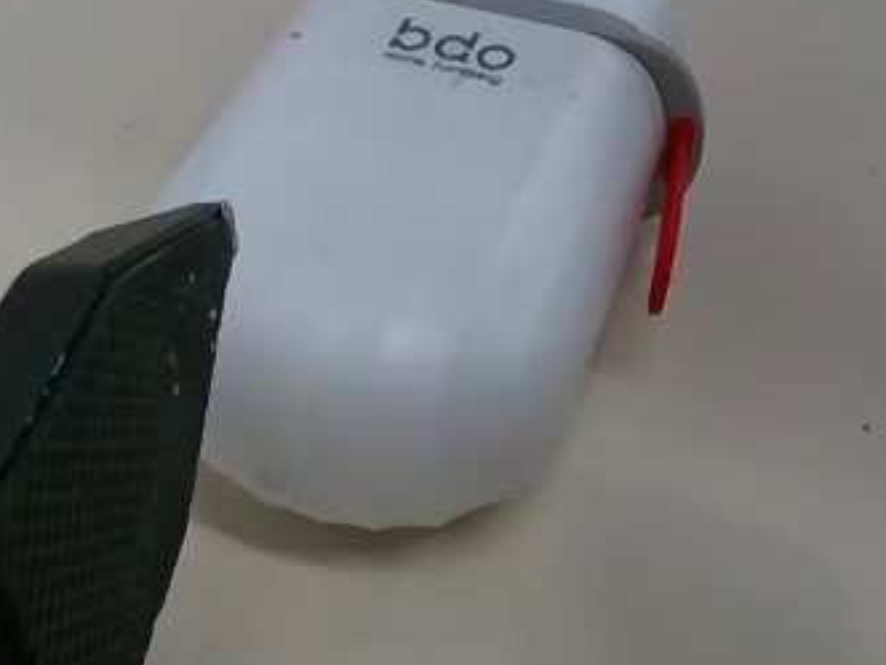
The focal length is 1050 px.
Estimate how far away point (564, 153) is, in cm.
14.2
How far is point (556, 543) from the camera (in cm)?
13.5
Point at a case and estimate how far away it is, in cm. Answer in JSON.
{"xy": [436, 225], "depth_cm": 13.0}
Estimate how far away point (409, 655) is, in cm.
12.4
